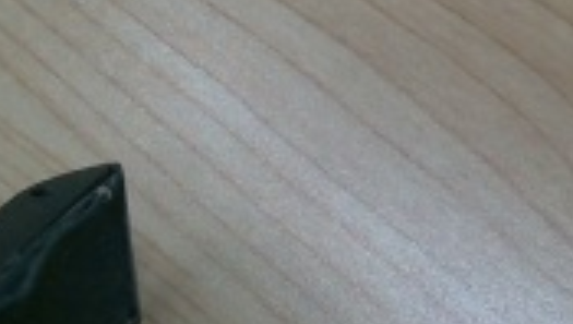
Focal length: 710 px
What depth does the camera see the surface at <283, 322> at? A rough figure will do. Approx. 10 cm
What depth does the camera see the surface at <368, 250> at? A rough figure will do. Approx. 10 cm
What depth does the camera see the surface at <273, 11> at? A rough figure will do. Approx. 13 cm
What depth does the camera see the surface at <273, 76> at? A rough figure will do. Approx. 12 cm
